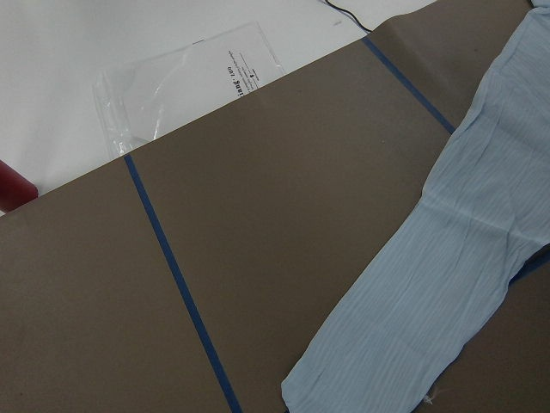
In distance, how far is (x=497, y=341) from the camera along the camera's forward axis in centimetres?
41.8

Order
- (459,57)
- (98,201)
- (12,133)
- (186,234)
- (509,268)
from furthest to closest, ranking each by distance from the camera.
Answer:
(12,133)
(459,57)
(98,201)
(186,234)
(509,268)

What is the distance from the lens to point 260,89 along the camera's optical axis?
59.8 cm

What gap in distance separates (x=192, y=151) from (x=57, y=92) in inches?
16.04

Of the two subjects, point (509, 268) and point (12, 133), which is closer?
point (509, 268)

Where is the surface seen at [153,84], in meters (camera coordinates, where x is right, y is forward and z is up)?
(-0.232, 0.762, 0.236)

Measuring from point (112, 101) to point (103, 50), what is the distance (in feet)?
0.47

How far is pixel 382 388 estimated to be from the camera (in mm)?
410

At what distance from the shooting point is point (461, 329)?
0.42 metres

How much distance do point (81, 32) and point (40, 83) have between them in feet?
0.48

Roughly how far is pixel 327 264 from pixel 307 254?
0.03 meters

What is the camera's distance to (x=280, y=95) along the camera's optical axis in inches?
23.19

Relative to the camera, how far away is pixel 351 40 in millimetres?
761

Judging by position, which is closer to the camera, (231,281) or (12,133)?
(231,281)

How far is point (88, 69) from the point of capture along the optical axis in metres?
0.80

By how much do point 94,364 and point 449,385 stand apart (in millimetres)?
387

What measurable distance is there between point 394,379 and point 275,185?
266 millimetres

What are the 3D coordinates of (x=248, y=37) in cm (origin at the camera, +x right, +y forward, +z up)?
(-5.3, 79.0, 33.9)

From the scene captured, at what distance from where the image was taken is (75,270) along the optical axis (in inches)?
19.88

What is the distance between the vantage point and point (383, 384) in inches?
16.21

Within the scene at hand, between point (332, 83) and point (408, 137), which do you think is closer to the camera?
point (408, 137)

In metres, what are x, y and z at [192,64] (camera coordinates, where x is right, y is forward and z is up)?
(-0.160, 0.774, 0.280)

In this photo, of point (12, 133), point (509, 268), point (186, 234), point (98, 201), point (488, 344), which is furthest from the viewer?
point (12, 133)
